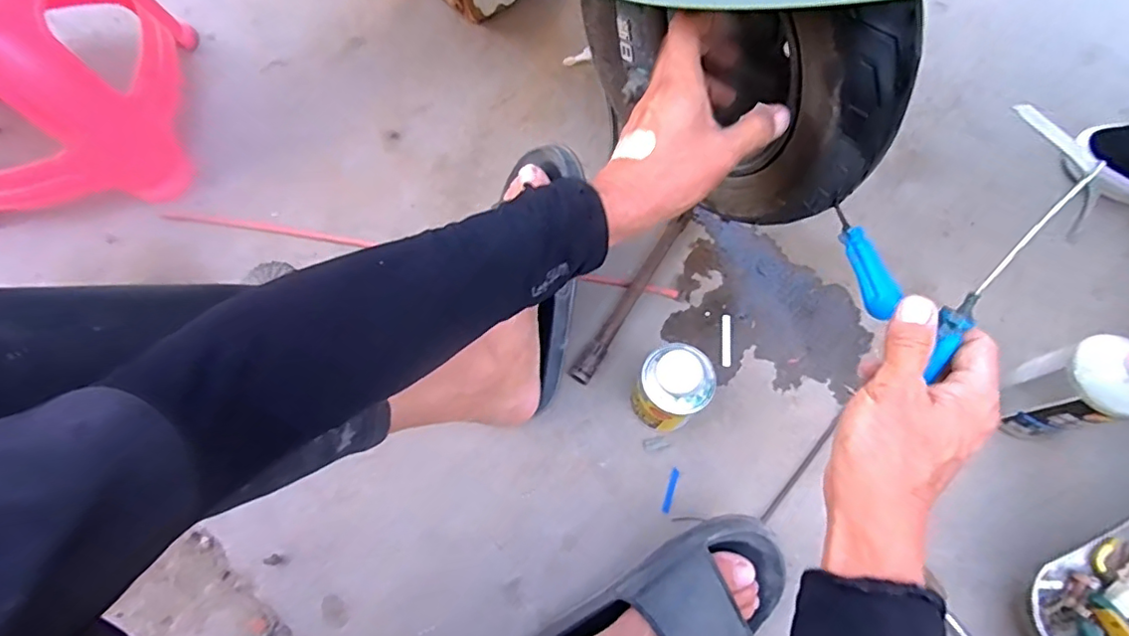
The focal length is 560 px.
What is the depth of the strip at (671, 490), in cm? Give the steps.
Endpoints: (676, 467), (664, 513)
True span ≈ 4.8 cm
Apparent span = √((676 - 664)² + (513 - 467)²) = 48 px
Distance = focal length × true span / apparent span = 560 × 4.8 / 48 = 56.0 cm
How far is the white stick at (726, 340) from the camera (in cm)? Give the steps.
Endpoints: (726, 313), (726, 367)
True span ≈ 5.9 cm
Apparent span = 367 - 313 = 54 px
Distance = focal length × true span / apparent span = 560 × 5.9 / 54 = 61.2 cm
